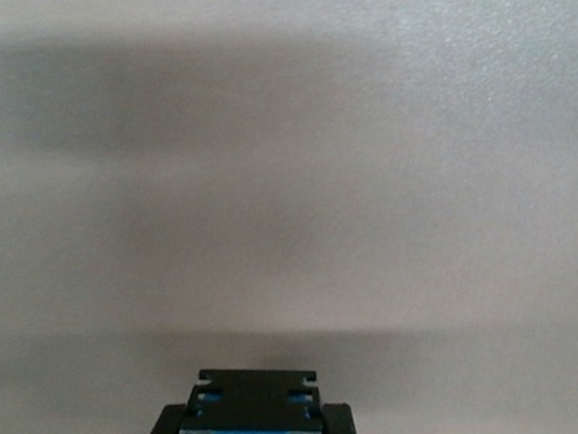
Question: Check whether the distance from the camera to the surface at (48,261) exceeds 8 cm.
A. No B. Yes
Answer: B.

